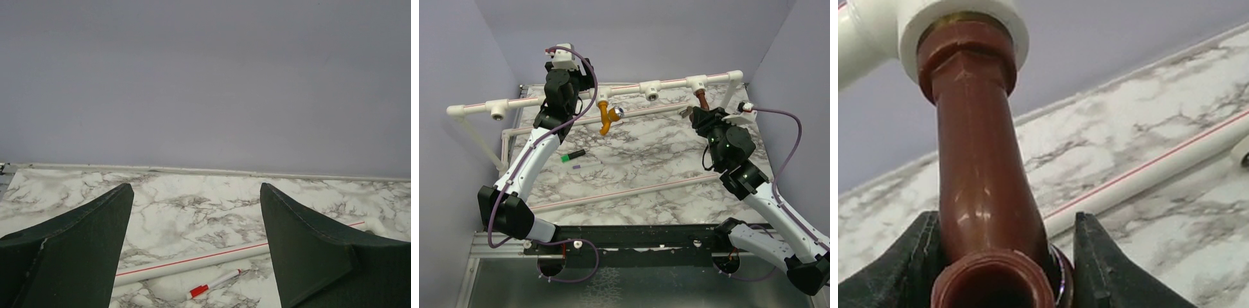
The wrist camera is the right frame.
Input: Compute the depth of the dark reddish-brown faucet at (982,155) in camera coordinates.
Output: Roughly 4.7 inches
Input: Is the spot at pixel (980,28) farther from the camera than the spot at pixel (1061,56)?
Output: Nope
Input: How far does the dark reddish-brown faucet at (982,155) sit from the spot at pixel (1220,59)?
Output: Roughly 22.0 inches
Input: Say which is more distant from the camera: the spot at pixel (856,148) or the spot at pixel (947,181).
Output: The spot at pixel (856,148)
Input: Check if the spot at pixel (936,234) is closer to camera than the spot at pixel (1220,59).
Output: Yep
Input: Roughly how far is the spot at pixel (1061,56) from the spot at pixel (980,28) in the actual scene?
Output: Roughly 21.7 inches
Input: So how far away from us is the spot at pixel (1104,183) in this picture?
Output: Roughly 23.7 inches
